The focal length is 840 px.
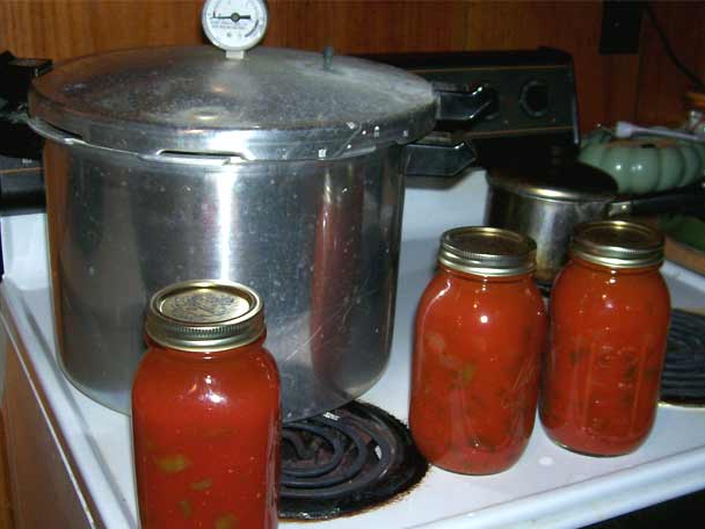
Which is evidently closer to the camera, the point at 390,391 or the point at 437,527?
the point at 437,527

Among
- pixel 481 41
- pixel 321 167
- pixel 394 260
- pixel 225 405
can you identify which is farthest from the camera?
pixel 481 41

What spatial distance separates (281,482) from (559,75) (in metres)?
0.83

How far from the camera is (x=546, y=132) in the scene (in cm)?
126

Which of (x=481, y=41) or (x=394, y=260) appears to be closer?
(x=394, y=260)

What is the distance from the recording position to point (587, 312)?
2.38ft

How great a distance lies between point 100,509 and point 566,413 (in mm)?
406

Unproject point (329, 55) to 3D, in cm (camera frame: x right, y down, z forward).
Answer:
(-2, -20, 81)

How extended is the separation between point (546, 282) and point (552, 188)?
0.39 ft

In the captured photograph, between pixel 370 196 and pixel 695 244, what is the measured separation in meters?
0.69

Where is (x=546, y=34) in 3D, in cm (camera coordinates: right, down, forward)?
(33, -39, 141)

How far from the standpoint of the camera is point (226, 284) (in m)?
0.62

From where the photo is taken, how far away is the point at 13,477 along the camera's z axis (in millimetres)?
1074

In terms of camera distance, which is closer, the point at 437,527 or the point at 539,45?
the point at 437,527

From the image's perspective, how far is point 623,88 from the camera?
152 centimetres

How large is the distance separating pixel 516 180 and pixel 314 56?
0.33 meters

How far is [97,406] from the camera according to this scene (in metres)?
0.79

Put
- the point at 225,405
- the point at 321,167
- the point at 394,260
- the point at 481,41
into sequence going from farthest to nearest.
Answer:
1. the point at 481,41
2. the point at 394,260
3. the point at 321,167
4. the point at 225,405

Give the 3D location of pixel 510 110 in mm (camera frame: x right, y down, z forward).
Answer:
(231, -224, 1223)

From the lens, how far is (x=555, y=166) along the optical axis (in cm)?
110

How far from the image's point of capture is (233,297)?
0.60 metres

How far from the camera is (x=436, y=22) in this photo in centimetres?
130

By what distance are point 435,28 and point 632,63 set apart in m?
0.43
